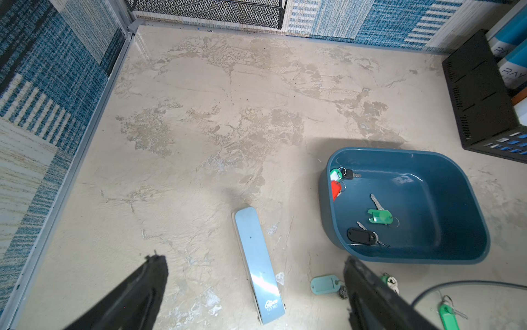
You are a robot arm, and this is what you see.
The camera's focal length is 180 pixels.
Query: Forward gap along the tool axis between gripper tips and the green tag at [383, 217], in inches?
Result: Roughly 7.6 inches ahead of the tips.
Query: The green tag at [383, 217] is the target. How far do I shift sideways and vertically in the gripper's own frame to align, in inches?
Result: Move the gripper 9.2 inches to the right and 5.9 inches down.
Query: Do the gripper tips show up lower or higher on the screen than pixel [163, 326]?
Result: In the photo, the gripper tips appear higher than pixel [163, 326].
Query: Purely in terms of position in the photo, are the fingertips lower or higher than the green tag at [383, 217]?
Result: The fingertips are lower in the photo.
